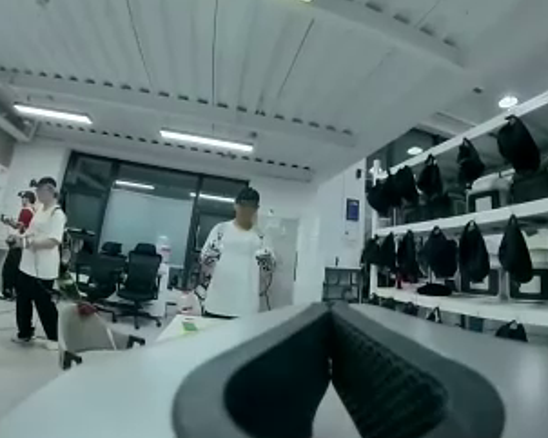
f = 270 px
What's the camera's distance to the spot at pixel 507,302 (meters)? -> The depth is 1.03m.
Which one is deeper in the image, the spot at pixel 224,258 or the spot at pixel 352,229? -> The spot at pixel 352,229, it's more distant.
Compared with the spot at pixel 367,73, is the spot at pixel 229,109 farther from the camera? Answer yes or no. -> Yes.
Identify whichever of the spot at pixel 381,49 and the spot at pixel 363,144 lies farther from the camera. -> The spot at pixel 363,144, I'd say.
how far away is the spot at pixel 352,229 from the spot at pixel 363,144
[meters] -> That's roughly 2.10m.
